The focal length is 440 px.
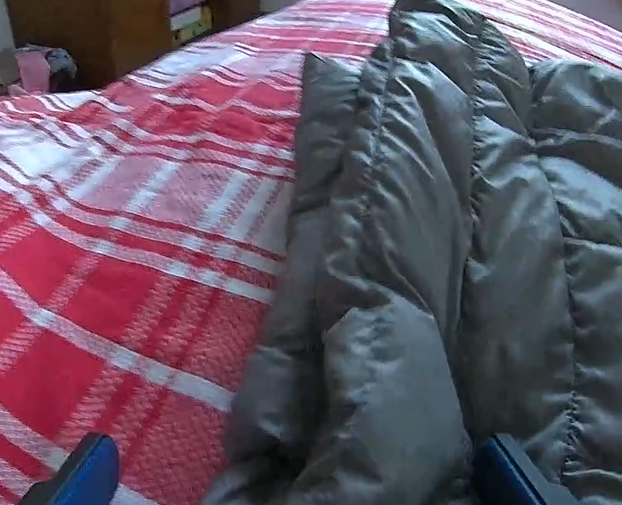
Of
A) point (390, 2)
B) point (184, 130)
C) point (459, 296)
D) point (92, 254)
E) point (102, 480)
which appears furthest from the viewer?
point (390, 2)

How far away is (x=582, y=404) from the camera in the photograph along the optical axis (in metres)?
0.09

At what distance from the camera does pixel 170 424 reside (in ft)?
0.37

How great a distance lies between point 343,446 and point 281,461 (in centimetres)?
2.5

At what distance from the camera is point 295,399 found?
0.329 feet

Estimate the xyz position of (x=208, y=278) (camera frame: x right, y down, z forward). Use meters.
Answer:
(-0.035, 0.009, 0.147)

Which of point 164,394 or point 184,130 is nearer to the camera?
point 164,394

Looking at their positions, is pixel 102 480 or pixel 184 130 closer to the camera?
pixel 102 480

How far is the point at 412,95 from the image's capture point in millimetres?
137

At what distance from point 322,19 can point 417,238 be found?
0.37 metres

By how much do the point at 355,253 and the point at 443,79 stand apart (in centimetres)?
8.7

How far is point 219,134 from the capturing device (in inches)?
8.40

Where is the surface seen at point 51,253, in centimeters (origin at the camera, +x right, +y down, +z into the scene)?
(-9.8, -0.3, 14.7)

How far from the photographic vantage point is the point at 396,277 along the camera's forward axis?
102 millimetres

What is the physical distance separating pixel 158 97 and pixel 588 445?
0.27 meters

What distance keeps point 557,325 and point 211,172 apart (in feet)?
0.49

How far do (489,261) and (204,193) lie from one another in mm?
115

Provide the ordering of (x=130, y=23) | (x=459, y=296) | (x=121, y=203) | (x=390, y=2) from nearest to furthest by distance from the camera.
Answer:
(x=459, y=296), (x=121, y=203), (x=390, y=2), (x=130, y=23)

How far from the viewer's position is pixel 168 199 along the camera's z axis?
17.5 centimetres

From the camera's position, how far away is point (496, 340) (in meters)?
0.11

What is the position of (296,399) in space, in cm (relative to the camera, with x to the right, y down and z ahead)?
(-0.3, 3.5, 10.0)

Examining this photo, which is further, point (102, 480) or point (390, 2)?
point (390, 2)

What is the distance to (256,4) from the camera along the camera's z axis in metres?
1.91
